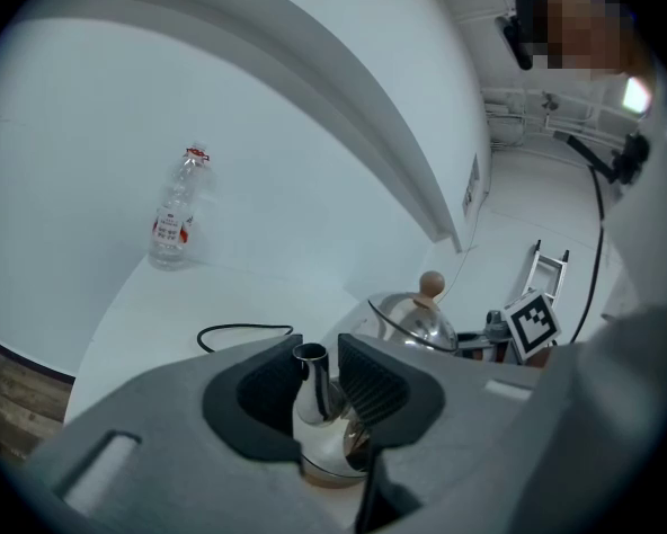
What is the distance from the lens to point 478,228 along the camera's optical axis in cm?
151.3

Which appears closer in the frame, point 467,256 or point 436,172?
point 436,172

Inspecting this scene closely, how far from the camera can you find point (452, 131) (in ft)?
2.12

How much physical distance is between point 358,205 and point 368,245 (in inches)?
8.47

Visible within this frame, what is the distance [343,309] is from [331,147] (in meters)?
0.58

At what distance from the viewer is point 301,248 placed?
595 mm

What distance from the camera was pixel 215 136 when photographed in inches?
11.68

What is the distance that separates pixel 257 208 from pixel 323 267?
1.166 feet

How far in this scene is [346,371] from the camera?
0.309 ft

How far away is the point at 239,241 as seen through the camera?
0.45 m

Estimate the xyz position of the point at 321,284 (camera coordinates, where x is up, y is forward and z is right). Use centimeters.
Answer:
(-7.6, 73.2, -5.1)

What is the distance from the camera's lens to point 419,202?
0.94 m

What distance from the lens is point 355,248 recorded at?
30.20 inches

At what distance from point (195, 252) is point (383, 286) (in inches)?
39.70

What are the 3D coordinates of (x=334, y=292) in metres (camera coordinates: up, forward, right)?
(-0.112, 0.746, 0.003)

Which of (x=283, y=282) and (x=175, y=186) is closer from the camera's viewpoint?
(x=175, y=186)

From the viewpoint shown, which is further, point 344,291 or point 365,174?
point 344,291

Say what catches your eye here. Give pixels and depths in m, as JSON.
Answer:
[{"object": "spout", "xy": [313, 379], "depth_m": 0.093}]
